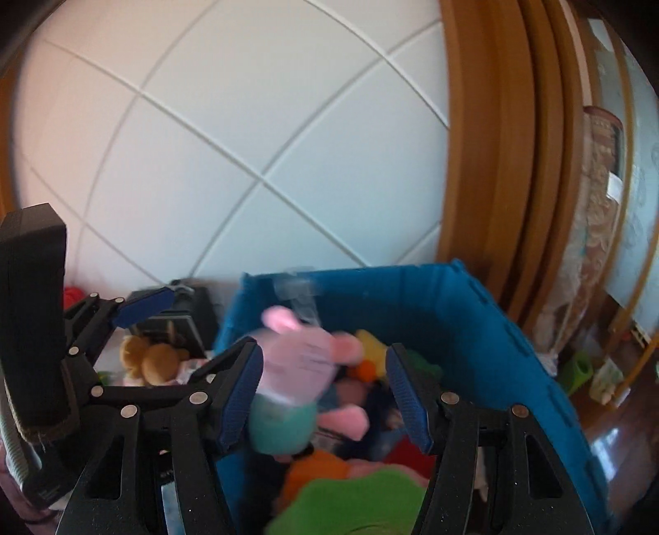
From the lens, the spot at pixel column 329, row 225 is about 23.6 inches away.
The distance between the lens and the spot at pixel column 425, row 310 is 18.8 inches.
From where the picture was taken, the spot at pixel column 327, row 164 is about 20.5 inches away.
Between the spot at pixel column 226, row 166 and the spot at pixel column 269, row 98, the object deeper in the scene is the spot at pixel column 226, row 166.
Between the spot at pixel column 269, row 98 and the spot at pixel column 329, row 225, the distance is 13.1 inches.
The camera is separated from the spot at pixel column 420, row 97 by 17.5 inches.
